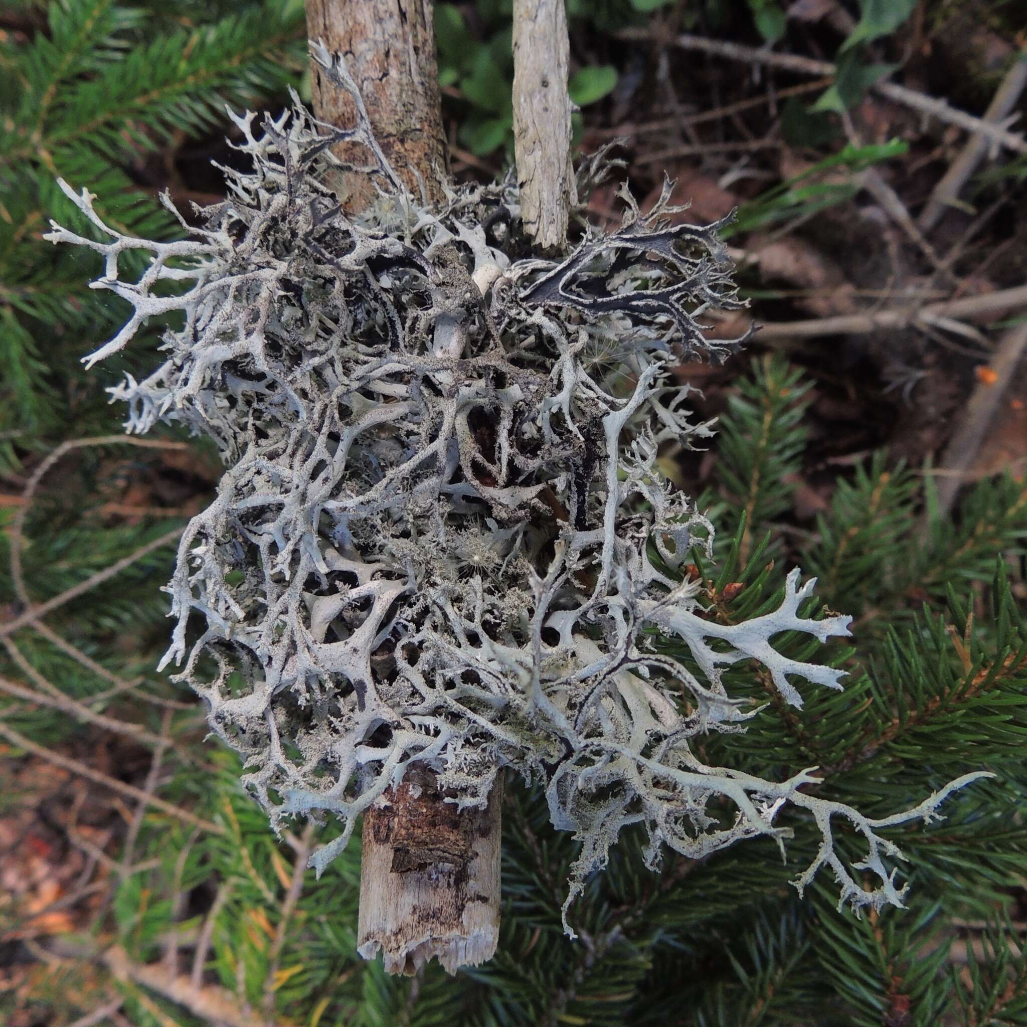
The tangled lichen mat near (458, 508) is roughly 0.077 meters across.
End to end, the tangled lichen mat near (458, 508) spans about 0.115 meters.
